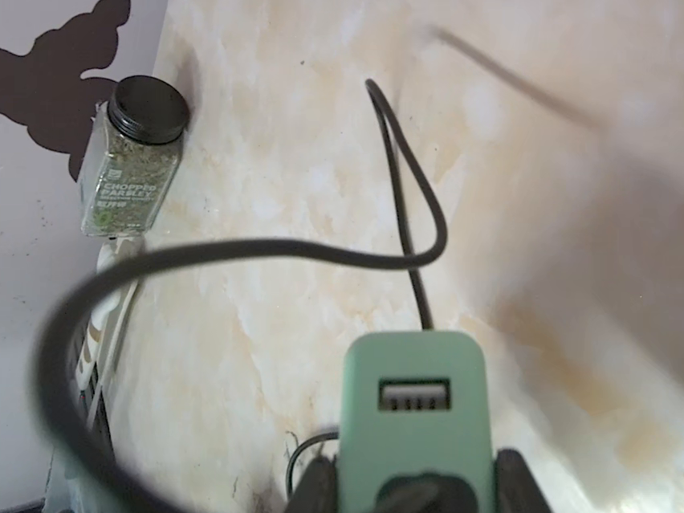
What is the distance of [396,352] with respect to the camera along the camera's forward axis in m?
0.101

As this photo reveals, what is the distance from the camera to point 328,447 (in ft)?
0.711

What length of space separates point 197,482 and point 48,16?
33.6 cm

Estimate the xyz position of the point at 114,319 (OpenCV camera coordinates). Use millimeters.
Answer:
(-165, 39, 441)

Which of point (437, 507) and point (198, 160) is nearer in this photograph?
point (437, 507)

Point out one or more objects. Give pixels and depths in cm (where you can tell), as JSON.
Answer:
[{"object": "black cable", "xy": [149, 261]}, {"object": "mint-green adapter", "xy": [413, 383], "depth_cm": 10.0}]

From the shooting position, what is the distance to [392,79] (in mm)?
182

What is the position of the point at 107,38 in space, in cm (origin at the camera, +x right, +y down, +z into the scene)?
(-18.8, -16.8, 45.6)

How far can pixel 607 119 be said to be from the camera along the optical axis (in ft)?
0.380

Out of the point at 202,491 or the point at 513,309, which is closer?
the point at 513,309

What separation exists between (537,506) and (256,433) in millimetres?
202

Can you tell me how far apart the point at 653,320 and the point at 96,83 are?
1.565 feet

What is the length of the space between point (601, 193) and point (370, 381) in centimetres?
6.7

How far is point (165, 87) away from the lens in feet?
1.132

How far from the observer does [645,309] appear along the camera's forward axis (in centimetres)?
11.1

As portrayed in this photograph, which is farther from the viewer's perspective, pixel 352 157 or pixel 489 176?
pixel 352 157

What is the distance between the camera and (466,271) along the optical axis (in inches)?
6.09

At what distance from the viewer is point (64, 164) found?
50.5cm
